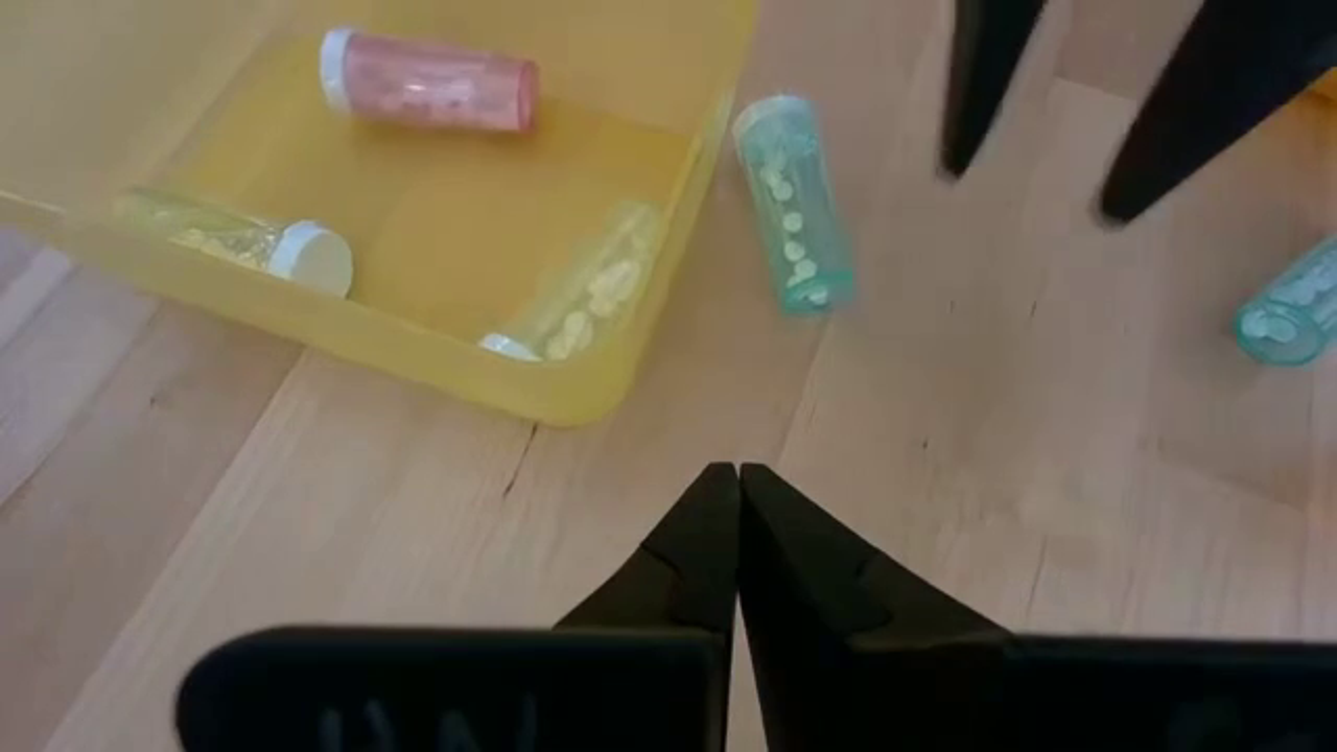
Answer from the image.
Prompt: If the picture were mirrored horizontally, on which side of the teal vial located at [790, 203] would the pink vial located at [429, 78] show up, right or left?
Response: right

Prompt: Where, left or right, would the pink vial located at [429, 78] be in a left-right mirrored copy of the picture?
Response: right

